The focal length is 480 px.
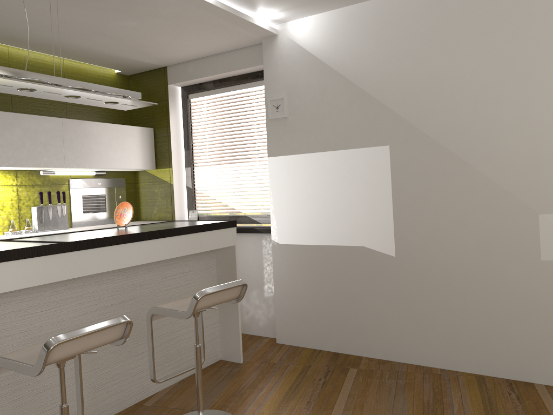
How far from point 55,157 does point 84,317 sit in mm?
1810

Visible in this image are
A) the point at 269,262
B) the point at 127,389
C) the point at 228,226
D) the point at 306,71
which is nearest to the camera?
the point at 127,389

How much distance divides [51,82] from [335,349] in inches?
112

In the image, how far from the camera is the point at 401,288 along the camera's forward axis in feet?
11.9

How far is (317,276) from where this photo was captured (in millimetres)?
3991

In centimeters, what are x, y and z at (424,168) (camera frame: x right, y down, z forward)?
(107, -28, 347)

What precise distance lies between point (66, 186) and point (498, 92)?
376 cm

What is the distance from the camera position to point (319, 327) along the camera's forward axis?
13.2ft

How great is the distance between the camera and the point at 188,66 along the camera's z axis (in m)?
4.75

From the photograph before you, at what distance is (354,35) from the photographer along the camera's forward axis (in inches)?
146

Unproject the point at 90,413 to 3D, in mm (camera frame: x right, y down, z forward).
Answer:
(-1107, 1230, 2859)

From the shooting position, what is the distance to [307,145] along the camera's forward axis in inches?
156

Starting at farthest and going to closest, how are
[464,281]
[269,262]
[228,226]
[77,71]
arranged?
[77,71], [269,262], [228,226], [464,281]

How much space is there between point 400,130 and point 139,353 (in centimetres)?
242

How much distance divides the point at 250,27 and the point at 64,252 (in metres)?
2.33

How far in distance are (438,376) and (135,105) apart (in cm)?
283

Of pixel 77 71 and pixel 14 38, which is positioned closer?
pixel 14 38

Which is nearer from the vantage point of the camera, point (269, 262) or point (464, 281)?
point (464, 281)

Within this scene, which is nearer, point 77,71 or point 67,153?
point 67,153

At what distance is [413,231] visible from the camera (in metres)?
3.54

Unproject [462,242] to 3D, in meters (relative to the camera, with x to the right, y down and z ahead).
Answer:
(1.31, 0.24, 3.36)

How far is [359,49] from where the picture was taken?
368 cm

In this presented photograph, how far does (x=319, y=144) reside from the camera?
391 centimetres
